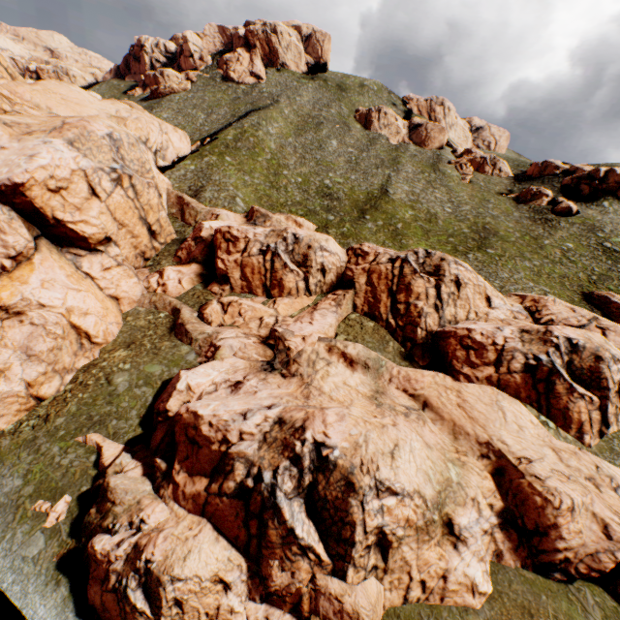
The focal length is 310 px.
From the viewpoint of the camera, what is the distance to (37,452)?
22719mm

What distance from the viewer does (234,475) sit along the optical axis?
18219 mm

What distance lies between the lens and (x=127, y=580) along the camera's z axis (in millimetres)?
15766

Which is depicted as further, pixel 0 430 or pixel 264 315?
pixel 264 315

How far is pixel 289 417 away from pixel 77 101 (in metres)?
56.5

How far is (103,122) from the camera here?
37875 mm

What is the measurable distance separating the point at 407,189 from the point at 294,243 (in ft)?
122

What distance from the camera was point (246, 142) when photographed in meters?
65.4

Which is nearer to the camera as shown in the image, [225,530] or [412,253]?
[225,530]

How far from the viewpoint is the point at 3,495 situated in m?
20.6

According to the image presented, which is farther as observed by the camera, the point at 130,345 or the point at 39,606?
the point at 130,345

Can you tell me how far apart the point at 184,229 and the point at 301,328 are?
28.8 meters

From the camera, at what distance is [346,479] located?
1711cm

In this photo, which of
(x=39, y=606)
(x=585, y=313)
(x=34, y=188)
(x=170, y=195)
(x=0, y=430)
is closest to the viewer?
(x=39, y=606)

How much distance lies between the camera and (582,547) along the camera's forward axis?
18.3 metres

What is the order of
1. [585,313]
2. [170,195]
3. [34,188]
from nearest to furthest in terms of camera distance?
[34,188]
[585,313]
[170,195]

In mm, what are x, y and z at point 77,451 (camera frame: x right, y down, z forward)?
(-17157, 10451, 22828)

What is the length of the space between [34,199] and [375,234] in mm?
43433

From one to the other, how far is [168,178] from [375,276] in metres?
41.9

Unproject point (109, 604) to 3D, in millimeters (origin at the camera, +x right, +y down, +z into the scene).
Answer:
(-10365, 15234, 16062)

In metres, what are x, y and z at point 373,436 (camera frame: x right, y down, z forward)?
(3.92, 7.81, 19.16)

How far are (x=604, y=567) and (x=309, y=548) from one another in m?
17.4

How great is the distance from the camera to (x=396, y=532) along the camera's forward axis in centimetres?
1677
